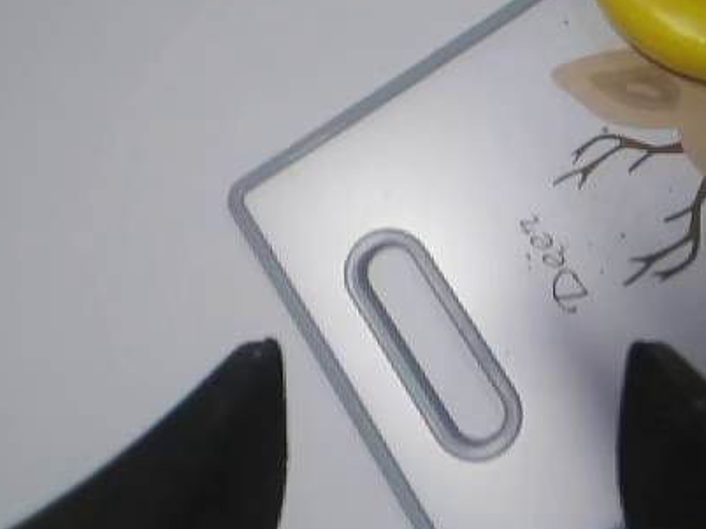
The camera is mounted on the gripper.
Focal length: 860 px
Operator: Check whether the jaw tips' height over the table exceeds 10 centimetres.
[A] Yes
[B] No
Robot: A
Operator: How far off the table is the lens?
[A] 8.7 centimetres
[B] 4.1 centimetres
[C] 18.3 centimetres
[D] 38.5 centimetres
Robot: D
